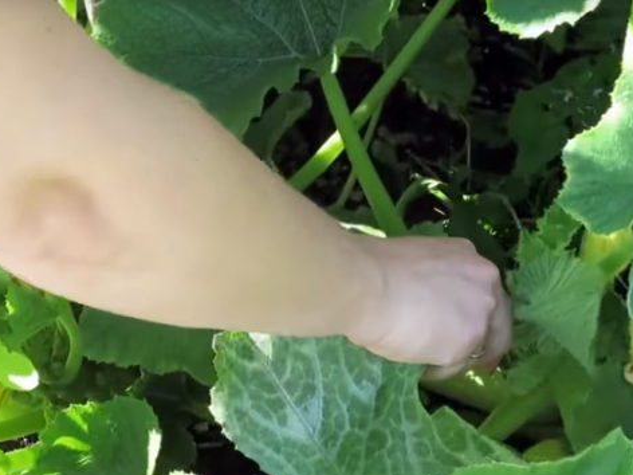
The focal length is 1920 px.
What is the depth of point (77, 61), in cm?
83.5
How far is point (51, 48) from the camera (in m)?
0.825
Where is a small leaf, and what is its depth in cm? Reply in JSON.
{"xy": [79, 472], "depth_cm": 124.0}
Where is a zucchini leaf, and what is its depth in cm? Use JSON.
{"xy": [315, 462], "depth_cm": 113.1}
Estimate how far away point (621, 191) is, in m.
1.020
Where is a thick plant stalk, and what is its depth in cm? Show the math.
Pixel: (361, 160)
Opposite edges: (323, 74), (396, 235)
Size in pixels = √((396 - 323)² + (235 - 74)²) = 177 px
Actual size ≈ 11.4 cm
Distance = focal length · actual size / size in pixels = 1920 · 11.4 / 177 = 123.7 cm
